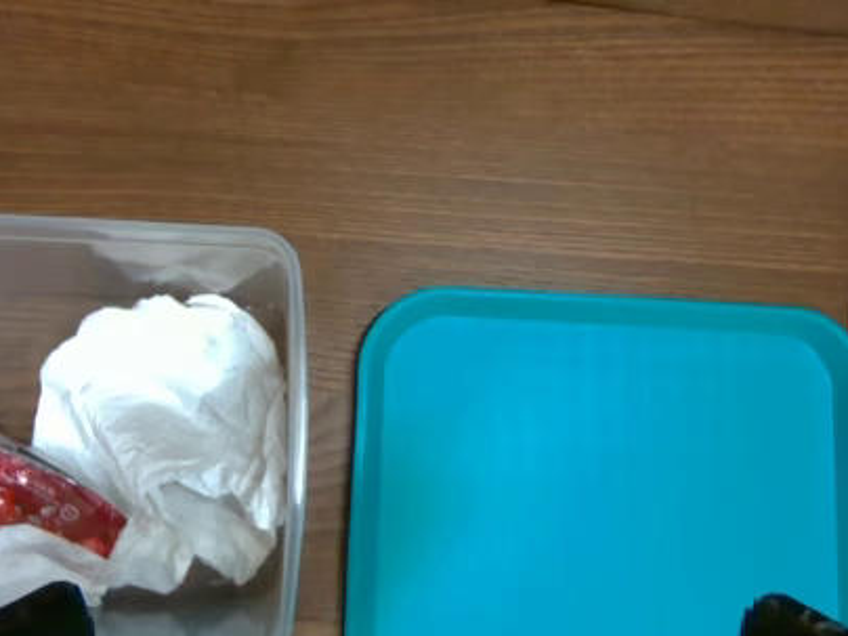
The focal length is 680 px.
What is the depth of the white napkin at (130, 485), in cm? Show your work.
True size ≈ 13.8 cm
Opposite edges: (130, 311), (130, 584)
Size in the image = 584 - 311 = 273 px
Distance = focal length · true size / size in the image = 680 · 13.8 / 273 = 34.4 cm
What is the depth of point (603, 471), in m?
0.395
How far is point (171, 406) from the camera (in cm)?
34.6
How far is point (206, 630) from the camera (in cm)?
33.4
